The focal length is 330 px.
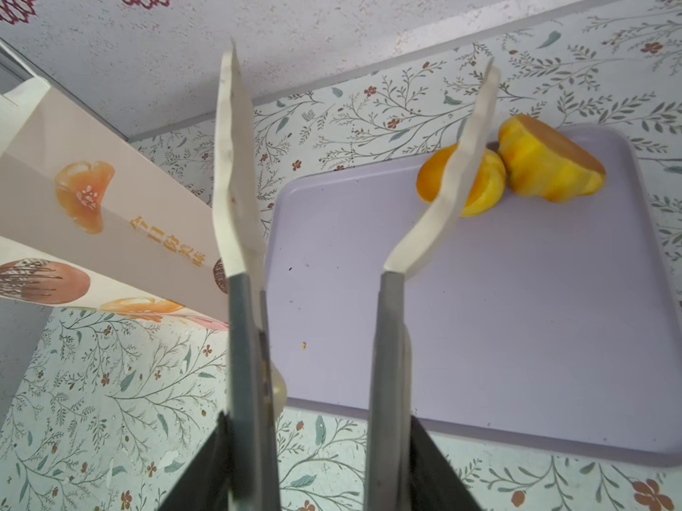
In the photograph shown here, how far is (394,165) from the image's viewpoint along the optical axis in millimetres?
402

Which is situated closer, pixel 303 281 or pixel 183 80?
pixel 303 281

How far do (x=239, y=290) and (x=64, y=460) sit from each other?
1.857ft

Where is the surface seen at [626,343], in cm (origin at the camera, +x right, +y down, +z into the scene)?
(21.6, 6.2, 26.5)

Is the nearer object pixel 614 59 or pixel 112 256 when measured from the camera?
pixel 112 256

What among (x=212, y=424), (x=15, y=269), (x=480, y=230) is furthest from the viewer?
(x=212, y=424)

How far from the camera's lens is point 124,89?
63.5 centimetres

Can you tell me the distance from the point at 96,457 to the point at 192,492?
20.26 inches

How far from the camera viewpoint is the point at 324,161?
0.459 metres

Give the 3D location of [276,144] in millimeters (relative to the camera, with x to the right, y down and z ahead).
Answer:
(-104, -167, 514)

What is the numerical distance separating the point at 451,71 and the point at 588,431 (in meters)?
0.390

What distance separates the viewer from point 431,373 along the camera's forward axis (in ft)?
1.009

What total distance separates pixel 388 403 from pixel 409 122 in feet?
1.320

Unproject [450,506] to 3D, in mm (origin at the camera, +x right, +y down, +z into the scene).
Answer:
(21, 45, 65)

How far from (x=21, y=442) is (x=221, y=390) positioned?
0.400 meters

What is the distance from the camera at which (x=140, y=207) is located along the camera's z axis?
0.295m

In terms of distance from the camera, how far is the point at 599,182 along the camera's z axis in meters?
0.283

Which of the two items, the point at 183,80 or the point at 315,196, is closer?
the point at 315,196

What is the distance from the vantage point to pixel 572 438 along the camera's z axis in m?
0.256

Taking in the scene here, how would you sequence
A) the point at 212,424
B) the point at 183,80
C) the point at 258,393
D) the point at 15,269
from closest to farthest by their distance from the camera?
the point at 258,393, the point at 15,269, the point at 212,424, the point at 183,80

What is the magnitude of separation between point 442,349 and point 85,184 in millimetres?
337

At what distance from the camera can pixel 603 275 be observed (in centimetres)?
28.6

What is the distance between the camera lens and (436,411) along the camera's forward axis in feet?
0.968
